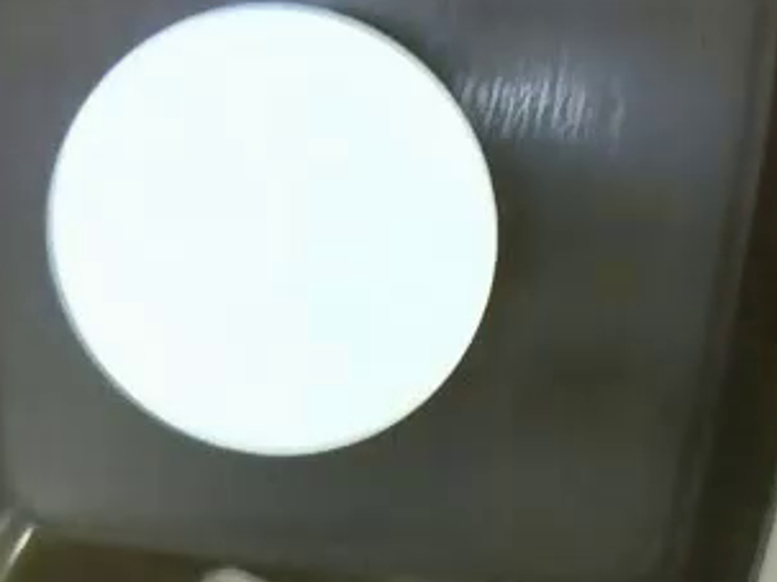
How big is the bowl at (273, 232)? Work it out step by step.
Actual span ≈ 11.3 cm
Opposite edges: (271, 3), (271, 455)
Apparent span = 455 - 3 = 452 px
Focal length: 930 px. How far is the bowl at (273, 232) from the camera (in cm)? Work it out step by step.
Distance from the camera = focal length · actual span / apparent span = 930 · 11.3 / 452 = 23.2 cm
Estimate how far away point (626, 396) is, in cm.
29.1
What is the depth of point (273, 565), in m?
0.321
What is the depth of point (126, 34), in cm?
25.8
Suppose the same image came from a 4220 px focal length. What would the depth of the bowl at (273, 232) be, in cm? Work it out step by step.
Distance from the camera = focal length · actual span / apparent span = 4220 · 11.3 / 452 = 105.5 cm
